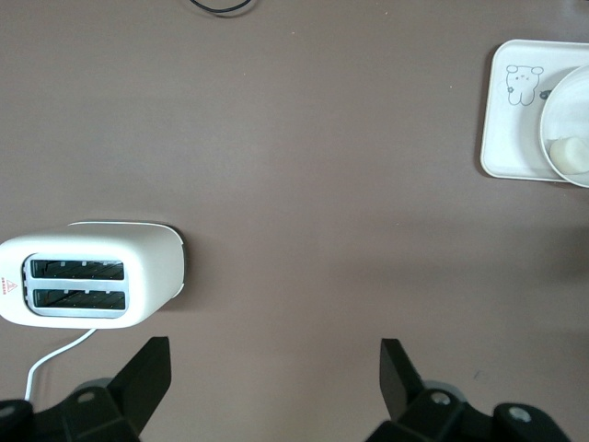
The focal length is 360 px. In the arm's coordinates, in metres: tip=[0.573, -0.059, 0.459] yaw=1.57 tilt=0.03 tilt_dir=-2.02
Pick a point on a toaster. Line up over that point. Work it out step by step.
Toaster: at (86, 275)
Spot straight below the gripper: (298, 240)
Offset right in the picture ≈ -0.300 m
Offset up in the picture ≈ -0.031 m
Picture right, in the arm's axes = (cos(yaw), sin(yaw)) = (cos(1.57), sin(1.57)) = (0.001, 1.000)
Picture up, in the arm's axes = (-sin(yaw), cos(yaw)) = (-1.000, 0.001)
Move = offset right × picture right + offset up × picture up = -0.300 × (0.001, 1.000) + (-0.031) × (-1.000, 0.001) = (0.031, -0.300) m
New position = tip + move = (0.573, -0.059) + (0.031, -0.300) = (0.604, -0.359) m
Length of the move = √(0.031² + (-0.300)²) = 0.302 m
Lined up before the move (within 0.02 m)? 0.302 ≥ 0.02, so no
